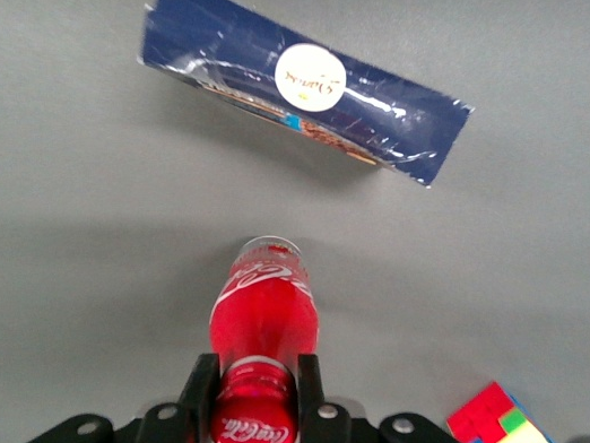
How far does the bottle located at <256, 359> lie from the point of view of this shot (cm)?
~15.2 centimeters
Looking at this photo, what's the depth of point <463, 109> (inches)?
~8.1 inches
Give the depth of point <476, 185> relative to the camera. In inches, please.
~13.3 inches
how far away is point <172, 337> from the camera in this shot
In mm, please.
~356 millimeters
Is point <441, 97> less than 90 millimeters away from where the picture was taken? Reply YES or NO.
NO
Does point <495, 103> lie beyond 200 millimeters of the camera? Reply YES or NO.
YES
